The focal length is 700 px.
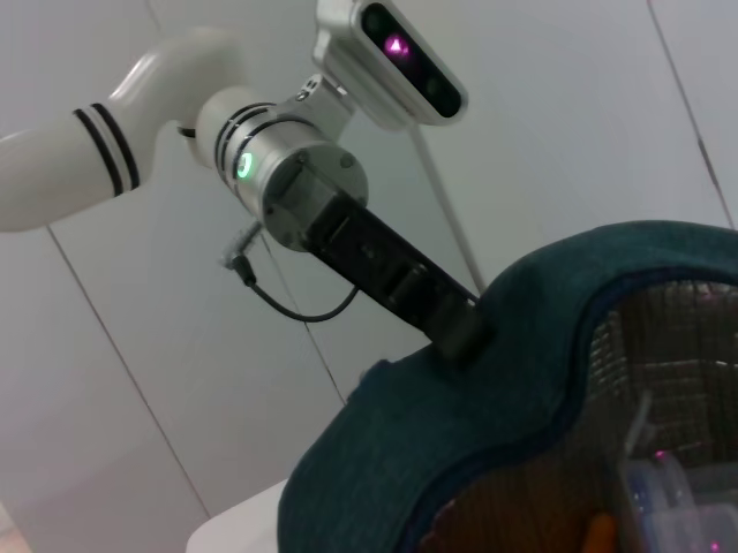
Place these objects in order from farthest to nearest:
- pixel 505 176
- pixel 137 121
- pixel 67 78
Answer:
pixel 67 78
pixel 505 176
pixel 137 121

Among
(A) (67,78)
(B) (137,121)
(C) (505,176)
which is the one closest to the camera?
(B) (137,121)

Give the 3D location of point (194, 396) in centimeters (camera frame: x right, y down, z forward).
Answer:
(-39.3, 25.3, 150.8)

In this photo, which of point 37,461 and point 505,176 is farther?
point 37,461

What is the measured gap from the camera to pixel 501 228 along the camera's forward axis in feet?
4.176

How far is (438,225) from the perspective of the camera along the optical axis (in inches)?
59.42

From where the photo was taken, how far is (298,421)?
153.7 cm

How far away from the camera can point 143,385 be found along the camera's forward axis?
149.5cm

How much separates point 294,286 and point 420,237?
291mm

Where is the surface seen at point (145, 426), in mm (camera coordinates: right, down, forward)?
(-495, 316, 1507)

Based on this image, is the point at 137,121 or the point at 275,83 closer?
the point at 137,121

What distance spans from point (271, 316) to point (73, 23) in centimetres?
70.1

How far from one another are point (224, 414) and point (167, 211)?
451 millimetres

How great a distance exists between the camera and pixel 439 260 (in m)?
1.518

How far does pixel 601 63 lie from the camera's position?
0.723 meters

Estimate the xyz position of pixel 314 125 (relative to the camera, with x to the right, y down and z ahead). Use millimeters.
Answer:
(-41, -102, 461)

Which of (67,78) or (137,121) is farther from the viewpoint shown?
(67,78)

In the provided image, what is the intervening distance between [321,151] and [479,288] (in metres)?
1.136

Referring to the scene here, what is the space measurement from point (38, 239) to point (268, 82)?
56.7 cm

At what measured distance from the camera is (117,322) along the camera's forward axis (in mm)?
1472

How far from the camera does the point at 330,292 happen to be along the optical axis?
1509mm

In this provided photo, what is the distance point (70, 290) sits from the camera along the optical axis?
4.772 ft

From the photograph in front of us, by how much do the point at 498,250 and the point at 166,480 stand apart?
868 millimetres
